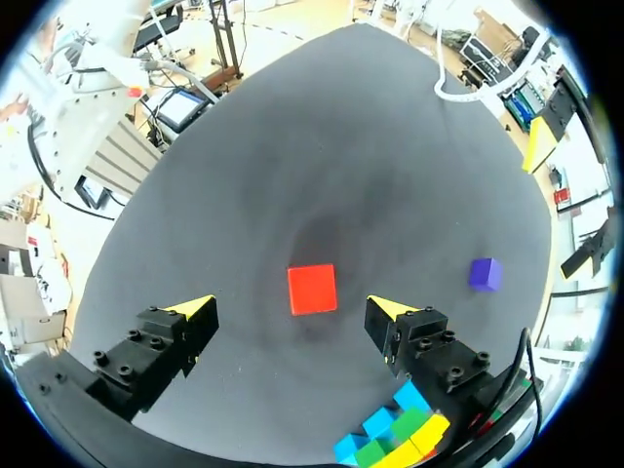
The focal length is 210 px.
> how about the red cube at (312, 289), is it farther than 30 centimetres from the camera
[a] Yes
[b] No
[b]
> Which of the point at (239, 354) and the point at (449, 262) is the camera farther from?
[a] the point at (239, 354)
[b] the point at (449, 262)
[b]
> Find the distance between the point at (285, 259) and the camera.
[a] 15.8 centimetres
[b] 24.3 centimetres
[a]
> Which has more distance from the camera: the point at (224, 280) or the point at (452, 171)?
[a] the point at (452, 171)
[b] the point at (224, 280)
[a]
